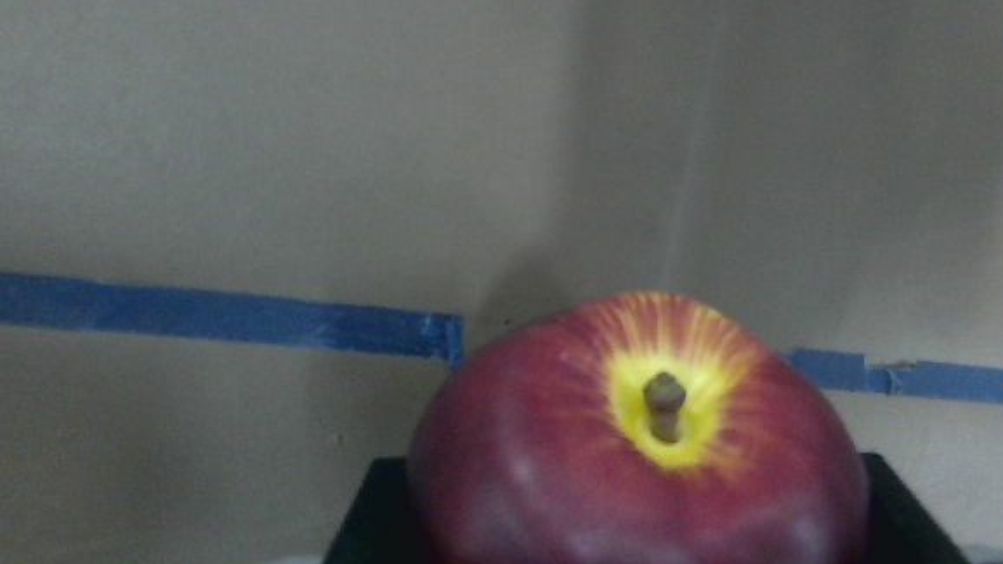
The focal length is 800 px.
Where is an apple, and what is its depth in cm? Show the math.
Position in the image: (622, 452)
Endpoints: (410, 449), (854, 449)
Size in pixels = 854 - 410 = 444 px
Actual size ~ 7.6 cm
Depth = focal length * actual size / size in pixels = 800 * 7.6 / 444 = 13.7 cm
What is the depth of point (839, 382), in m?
0.20
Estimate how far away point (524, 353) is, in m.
0.14
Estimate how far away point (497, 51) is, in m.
0.16
